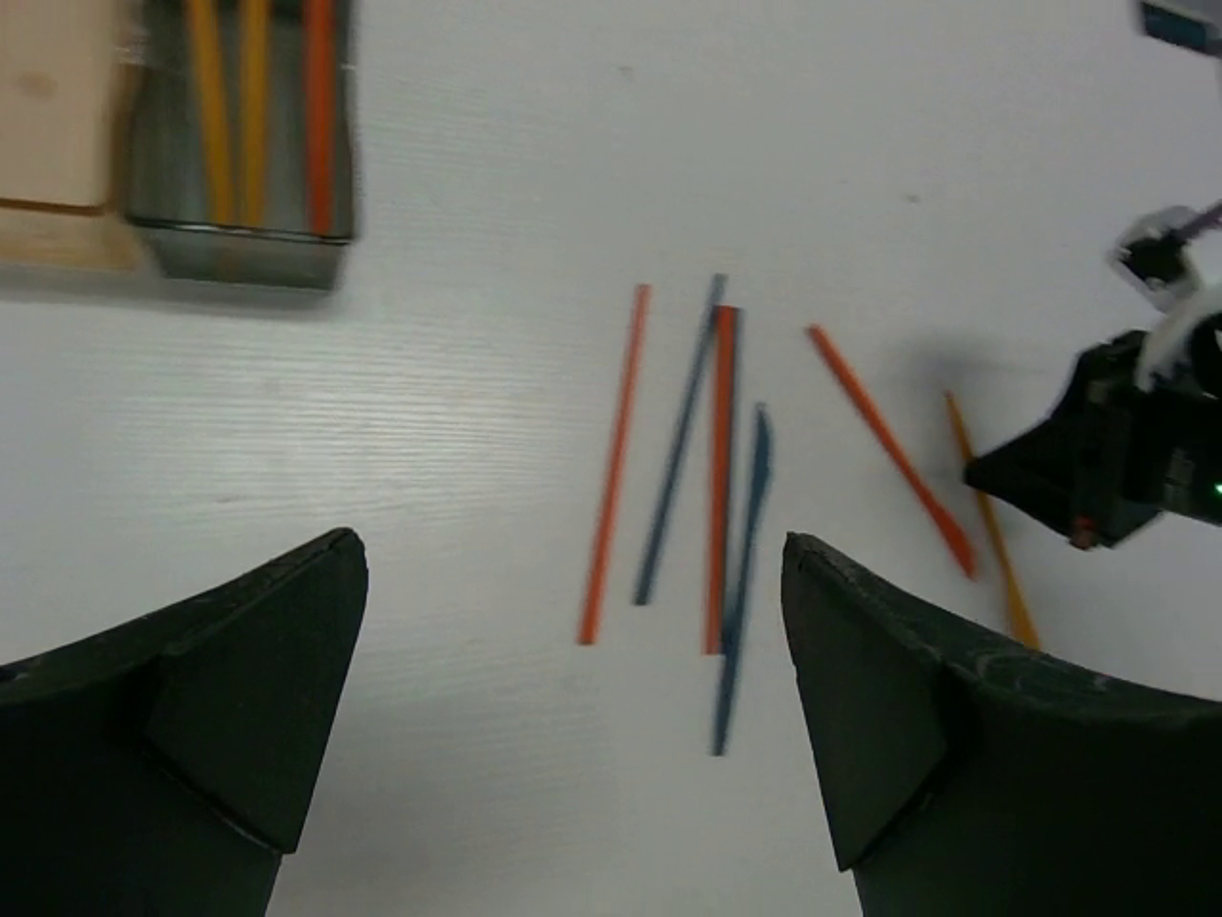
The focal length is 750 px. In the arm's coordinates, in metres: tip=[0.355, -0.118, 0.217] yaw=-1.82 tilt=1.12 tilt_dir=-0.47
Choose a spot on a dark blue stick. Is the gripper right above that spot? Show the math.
Dark blue stick: pixel (652, 558)
Where the gripper would land: (402, 581)
Error right in the picture ≈ 0.123 m
Error up in the picture ≈ 0.014 m
Picture right, in the arm's axes = (cos(yaw), sin(yaw)) = (cos(-1.82), sin(-1.82)) = (-0.247, -0.969)
Picture up, in the arm's axes = (-sin(yaw), cos(yaw)) = (0.969, -0.247)
Move = error right * picture right + error up * picture up = 0.123 * (-0.247, -0.969) + 0.014 * (0.969, -0.247) = (-0.017, -0.123) m
New position = tip + move = (0.355, -0.118) + (-0.017, -0.123) = (0.338, -0.241) m
Length of the move = sqrt((-0.017)^2 + (-0.123)^2) = 0.124 m
Lined up (within 0.02 m)? 0.124 >= 0.02, so no
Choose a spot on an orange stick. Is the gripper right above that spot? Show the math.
Orange stick: pixel (837, 363)
Where the gripper would land: (402, 581)
Error right in the picture ≈ 0.242 m
Error up in the picture ≈ 0.130 m
Picture right, in the arm's axes = (cos(yaw), sin(yaw)) = (cos(-1.82), sin(-1.82)) = (-0.247, -0.969)
Picture up, in the arm's axes = (-sin(yaw), cos(yaw)) = (0.969, -0.247)
Move = error right * picture right + error up * picture up = 0.242 * (-0.247, -0.969) + 0.130 * (0.969, -0.247) = (0.066, -0.267) m
New position = tip + move = (0.355, -0.118) + (0.066, -0.267) = (0.421, -0.385) m
Length of the move = sqrt(0.066^2 + (-0.267)^2) = 0.275 m
Lined up (within 0.02 m)? 0.275 >= 0.02, so no
